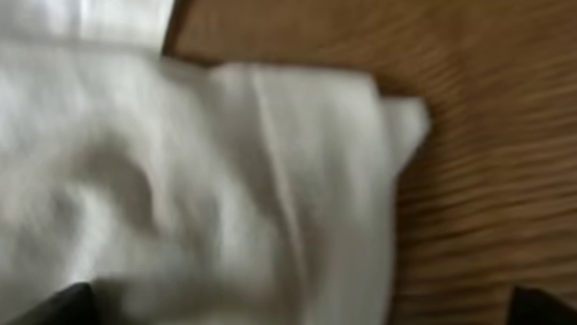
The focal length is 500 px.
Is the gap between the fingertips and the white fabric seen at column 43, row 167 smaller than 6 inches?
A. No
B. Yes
B
